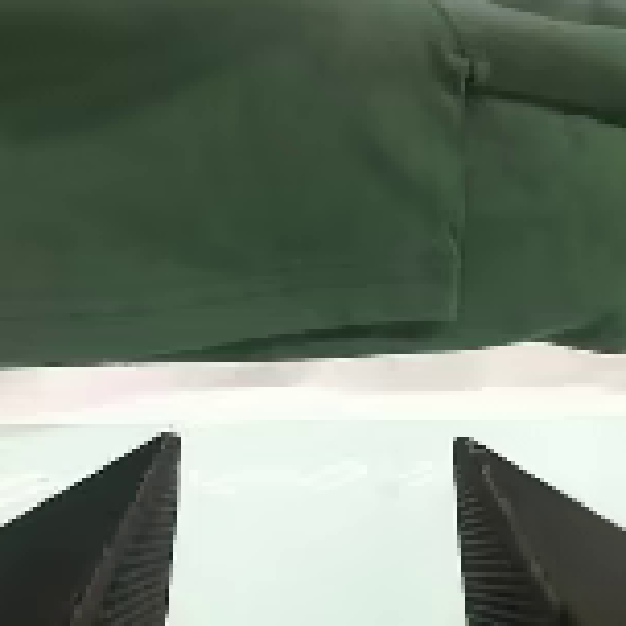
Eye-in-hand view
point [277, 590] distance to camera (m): 0.322
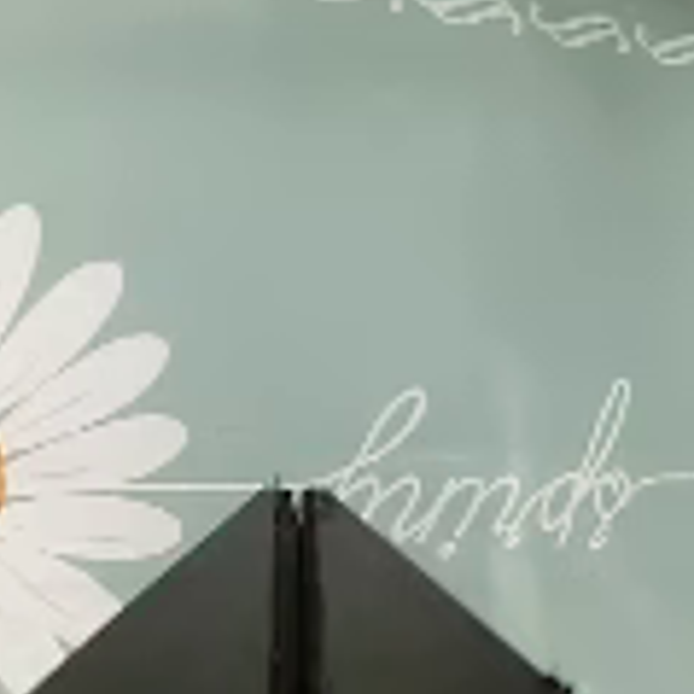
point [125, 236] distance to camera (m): 0.295
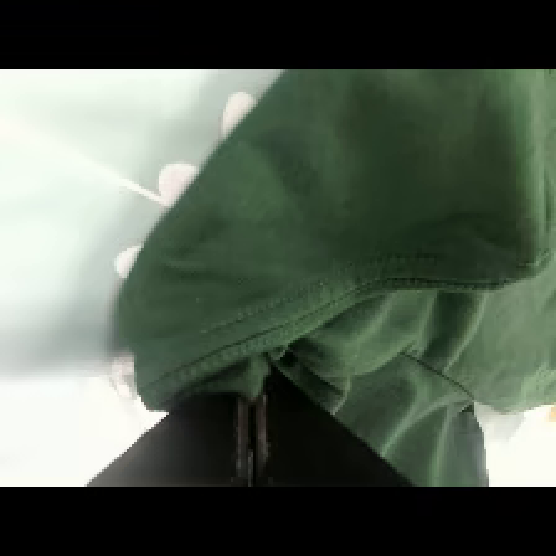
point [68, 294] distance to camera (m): 0.116
